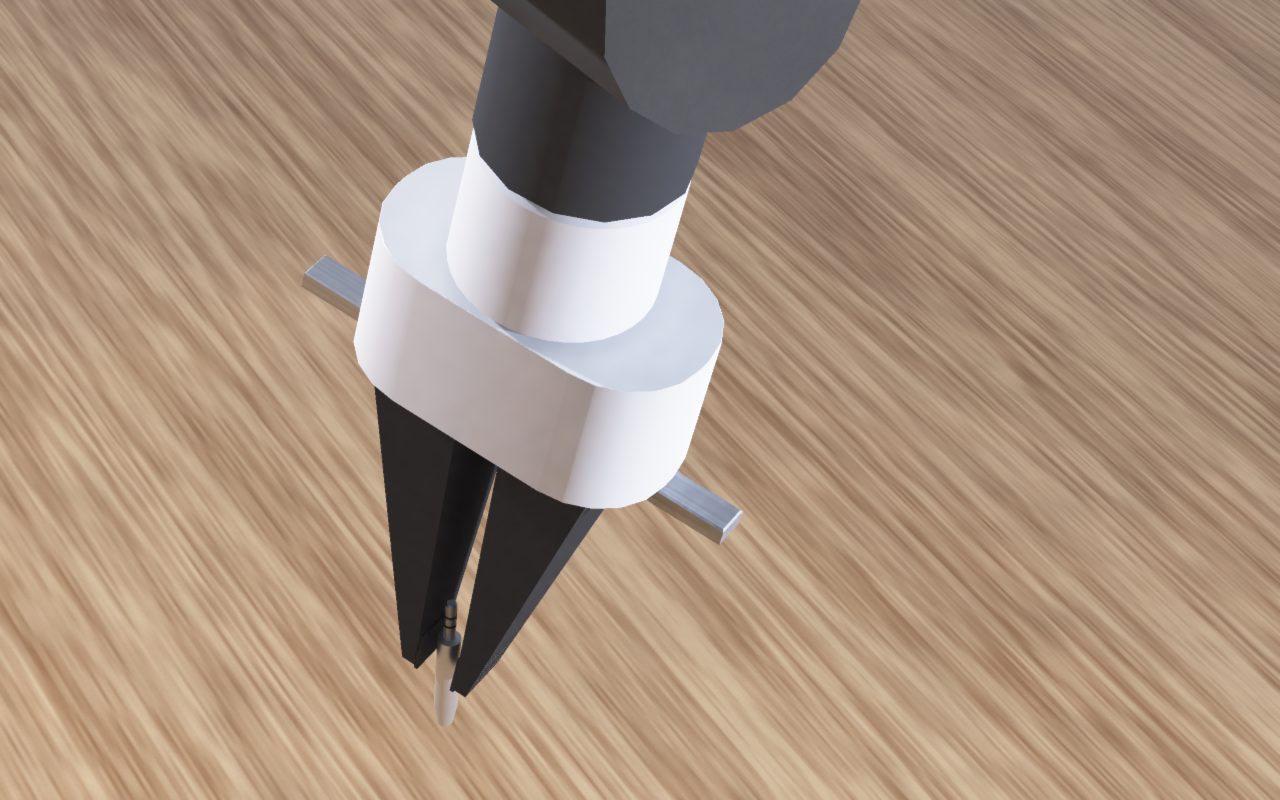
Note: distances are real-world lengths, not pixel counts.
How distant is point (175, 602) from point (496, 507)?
1.542ft

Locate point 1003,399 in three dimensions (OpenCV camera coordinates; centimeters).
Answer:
(17.4, 0.0, 172.8)

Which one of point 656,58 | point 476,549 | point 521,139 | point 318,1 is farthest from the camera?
point 318,1

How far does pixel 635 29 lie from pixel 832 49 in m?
0.057

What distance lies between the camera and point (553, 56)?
2.697ft

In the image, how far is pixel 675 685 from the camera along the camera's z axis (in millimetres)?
1417

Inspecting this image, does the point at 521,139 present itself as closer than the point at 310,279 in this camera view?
Yes

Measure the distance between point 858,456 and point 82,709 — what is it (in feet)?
1.494

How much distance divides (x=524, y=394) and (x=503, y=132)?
0.077 metres

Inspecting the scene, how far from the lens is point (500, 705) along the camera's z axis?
1.374 m

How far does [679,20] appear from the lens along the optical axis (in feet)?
2.590

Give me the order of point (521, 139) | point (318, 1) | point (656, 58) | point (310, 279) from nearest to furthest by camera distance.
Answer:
point (656, 58), point (521, 139), point (310, 279), point (318, 1)

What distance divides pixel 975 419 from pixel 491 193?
0.863 m

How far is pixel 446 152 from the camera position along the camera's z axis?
6.045 feet

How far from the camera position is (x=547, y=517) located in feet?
3.055

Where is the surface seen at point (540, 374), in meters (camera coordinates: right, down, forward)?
(-0.024, -0.006, 0.887)

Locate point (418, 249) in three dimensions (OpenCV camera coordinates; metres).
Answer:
(-0.055, -0.037, 0.900)

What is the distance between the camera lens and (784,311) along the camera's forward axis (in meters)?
1.761

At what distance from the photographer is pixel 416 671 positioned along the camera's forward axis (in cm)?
138.2

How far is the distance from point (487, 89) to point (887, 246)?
1025 mm

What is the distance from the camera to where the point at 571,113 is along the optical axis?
0.830 meters

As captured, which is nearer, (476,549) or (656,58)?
(656,58)

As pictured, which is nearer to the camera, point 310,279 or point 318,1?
point 310,279
